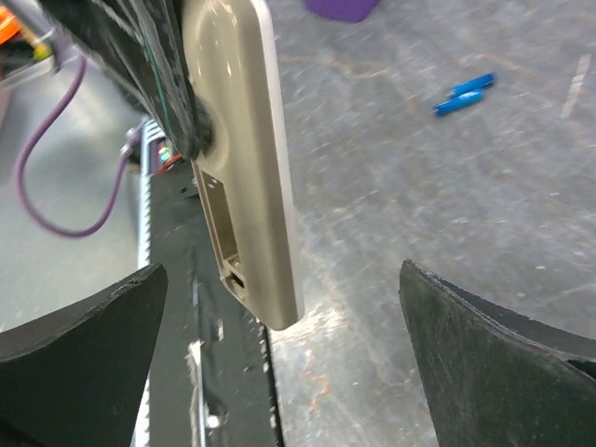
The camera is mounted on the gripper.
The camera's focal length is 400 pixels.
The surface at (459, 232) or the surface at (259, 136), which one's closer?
The surface at (259, 136)
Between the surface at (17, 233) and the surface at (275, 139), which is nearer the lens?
The surface at (275, 139)
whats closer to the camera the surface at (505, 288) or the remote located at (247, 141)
The remote located at (247, 141)
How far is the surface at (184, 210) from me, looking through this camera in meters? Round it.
~0.43m
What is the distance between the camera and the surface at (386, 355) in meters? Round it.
~0.31m
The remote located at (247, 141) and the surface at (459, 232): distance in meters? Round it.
~0.26m
